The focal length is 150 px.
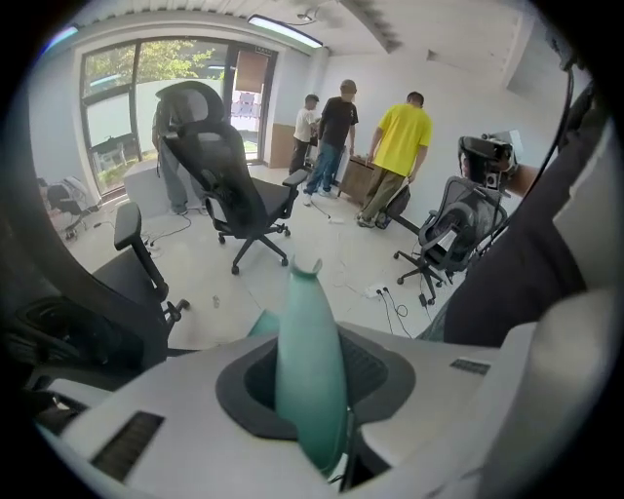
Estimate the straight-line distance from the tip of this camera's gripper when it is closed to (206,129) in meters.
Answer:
0.746

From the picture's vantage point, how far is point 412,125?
146.9 centimetres

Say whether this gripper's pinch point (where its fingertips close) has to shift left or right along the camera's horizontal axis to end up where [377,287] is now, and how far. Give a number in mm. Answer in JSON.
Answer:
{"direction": "right", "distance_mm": 724}

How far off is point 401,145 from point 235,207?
7.512 ft

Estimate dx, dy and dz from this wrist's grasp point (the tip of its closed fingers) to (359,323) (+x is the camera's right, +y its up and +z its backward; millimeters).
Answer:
(418, -681, -1171)

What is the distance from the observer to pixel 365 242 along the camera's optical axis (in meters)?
2.260

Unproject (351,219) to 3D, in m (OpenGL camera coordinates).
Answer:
(0.694, 0.508, -2.707)

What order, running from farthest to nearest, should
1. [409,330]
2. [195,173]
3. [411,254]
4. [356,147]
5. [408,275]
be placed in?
[356,147] → [411,254] → [408,275] → [409,330] → [195,173]

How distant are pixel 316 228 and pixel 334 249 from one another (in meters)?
0.481

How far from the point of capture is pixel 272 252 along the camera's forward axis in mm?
1694

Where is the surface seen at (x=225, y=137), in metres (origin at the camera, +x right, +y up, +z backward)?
(-0.350, 0.428, -0.446)

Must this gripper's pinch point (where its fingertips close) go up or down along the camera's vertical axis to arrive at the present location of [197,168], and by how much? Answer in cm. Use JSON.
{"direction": "up", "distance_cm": 51.1}

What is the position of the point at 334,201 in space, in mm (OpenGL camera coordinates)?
(448, 1010, -3167)

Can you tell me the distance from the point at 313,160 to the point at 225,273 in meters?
3.938

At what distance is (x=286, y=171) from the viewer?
408.9 centimetres

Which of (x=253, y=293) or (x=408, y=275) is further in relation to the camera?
(x=408, y=275)

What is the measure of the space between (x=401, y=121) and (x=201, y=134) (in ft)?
7.908

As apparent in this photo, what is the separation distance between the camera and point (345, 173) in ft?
10.185

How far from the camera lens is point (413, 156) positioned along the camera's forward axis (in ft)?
5.719

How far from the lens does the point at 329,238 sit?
213.8 cm

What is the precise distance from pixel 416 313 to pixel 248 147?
5.593 metres

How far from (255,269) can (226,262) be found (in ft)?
1.126

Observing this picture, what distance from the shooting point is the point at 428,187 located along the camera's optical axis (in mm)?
2468

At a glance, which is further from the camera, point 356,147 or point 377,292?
point 356,147

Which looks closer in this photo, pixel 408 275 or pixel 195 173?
pixel 195 173

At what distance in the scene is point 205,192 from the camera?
2.569 feet

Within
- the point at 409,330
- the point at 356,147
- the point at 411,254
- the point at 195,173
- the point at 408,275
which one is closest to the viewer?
the point at 195,173
